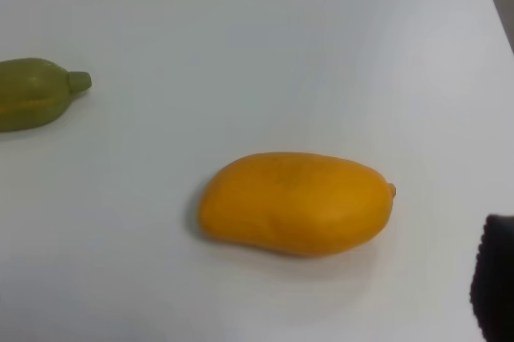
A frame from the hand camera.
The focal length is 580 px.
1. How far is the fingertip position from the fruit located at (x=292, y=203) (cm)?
22.3
